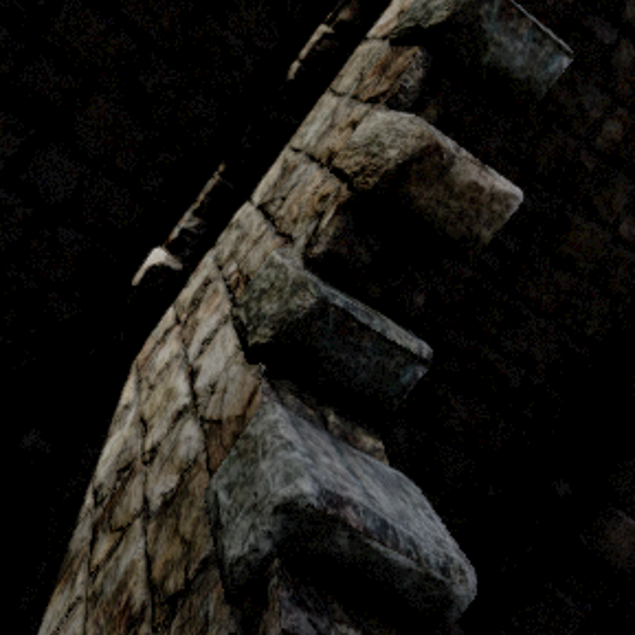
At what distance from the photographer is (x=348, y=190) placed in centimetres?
364

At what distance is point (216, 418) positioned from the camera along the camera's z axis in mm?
3423

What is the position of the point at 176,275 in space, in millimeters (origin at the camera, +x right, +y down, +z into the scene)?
(-1048, -327, 5115)

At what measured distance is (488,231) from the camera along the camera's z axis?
12.1ft

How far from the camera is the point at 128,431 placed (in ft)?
14.4

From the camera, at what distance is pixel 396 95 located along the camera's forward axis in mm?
3784

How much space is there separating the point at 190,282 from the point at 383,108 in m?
2.02

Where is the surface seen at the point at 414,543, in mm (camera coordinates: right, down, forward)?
(324, 766, 2656)

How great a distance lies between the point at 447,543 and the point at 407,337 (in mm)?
1061

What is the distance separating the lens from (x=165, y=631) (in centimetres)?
280

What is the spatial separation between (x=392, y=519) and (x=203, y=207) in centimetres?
300

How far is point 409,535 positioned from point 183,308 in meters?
2.65

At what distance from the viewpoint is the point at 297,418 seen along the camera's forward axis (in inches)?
117

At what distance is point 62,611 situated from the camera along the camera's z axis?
147 inches

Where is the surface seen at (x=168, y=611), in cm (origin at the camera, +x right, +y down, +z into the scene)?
(-58, 109, 286)

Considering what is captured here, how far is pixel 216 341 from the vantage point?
397 cm

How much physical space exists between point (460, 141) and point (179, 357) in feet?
6.97

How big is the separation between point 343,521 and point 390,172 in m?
1.68
